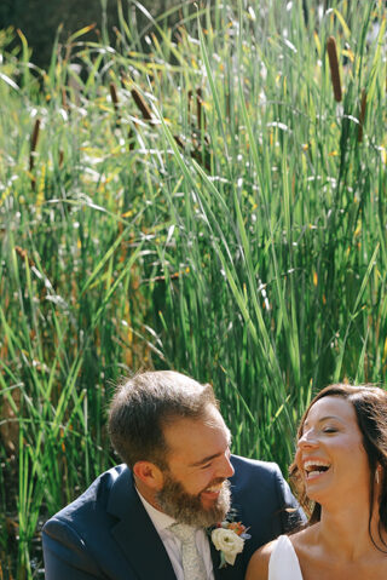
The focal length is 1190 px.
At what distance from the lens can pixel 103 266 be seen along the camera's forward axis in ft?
13.1

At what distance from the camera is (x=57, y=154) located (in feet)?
14.4

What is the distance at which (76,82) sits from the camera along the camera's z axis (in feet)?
15.6

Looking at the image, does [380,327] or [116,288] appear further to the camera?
[116,288]

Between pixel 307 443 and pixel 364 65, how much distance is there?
1105 millimetres

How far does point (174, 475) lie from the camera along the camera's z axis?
2.22 meters

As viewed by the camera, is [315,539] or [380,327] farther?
[380,327]

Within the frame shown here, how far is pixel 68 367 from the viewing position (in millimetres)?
4058

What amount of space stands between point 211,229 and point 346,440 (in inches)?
37.4

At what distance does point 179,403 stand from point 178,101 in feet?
4.70

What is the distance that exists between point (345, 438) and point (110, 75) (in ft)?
7.54

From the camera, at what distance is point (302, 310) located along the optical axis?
9.08ft

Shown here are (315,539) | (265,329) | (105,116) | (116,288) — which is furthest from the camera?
(105,116)

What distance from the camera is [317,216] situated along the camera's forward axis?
287cm

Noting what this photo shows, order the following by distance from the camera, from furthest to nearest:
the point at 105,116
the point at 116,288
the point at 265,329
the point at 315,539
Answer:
1. the point at 105,116
2. the point at 116,288
3. the point at 265,329
4. the point at 315,539

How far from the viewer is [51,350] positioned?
14.3 feet

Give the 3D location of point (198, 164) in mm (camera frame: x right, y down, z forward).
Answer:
(15, -334, 3193)

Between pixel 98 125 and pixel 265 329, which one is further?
pixel 98 125

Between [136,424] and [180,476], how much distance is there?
129 millimetres

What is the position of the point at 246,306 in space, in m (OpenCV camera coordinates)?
(0.12, 0.04, 2.75)

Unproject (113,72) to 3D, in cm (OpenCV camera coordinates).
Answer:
(-28, -77, 426)

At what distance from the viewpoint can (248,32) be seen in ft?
10.5

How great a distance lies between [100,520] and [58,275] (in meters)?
2.00
